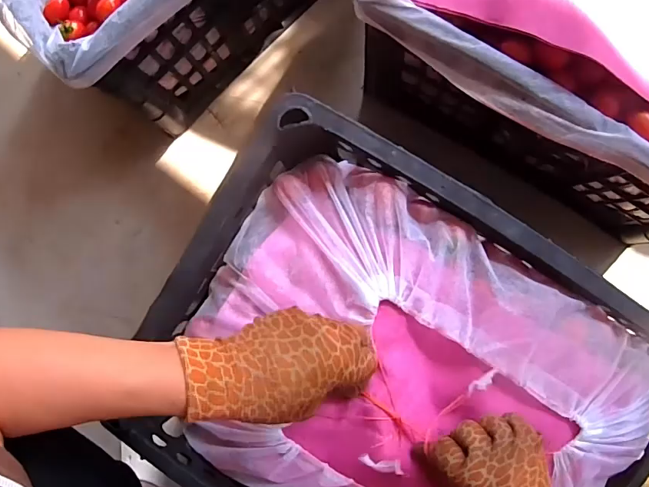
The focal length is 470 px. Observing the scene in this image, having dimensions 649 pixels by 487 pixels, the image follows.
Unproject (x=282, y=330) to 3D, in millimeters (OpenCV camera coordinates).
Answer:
(-26, 56, 300)

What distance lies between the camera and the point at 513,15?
33.3 centimetres

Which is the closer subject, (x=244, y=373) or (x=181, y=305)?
(x=244, y=373)

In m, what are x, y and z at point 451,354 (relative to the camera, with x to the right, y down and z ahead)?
(0.098, 0.087, 0.349)

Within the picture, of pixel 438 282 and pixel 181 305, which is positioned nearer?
pixel 438 282

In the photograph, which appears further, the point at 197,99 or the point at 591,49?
the point at 197,99

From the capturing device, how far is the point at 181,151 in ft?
2.136

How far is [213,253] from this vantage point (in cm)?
38.0

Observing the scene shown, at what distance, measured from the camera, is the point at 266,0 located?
571mm

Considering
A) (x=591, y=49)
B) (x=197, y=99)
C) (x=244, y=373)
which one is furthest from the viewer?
(x=197, y=99)

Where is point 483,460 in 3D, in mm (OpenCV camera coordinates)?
(107, 145, 278)

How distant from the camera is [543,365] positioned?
13.00 inches

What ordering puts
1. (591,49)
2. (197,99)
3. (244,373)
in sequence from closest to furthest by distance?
(244,373) < (591,49) < (197,99)

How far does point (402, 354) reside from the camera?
349 millimetres

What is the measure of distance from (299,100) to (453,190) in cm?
13.9

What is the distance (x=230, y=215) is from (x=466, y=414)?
24.8cm

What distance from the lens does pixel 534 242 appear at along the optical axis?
0.347 metres

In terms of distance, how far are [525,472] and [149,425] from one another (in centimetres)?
31.9

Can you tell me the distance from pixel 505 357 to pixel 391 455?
112 millimetres

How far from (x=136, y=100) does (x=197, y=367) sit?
36.5 cm

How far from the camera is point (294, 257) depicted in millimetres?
377

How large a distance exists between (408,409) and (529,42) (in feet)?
1.023

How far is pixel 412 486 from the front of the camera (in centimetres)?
33.1
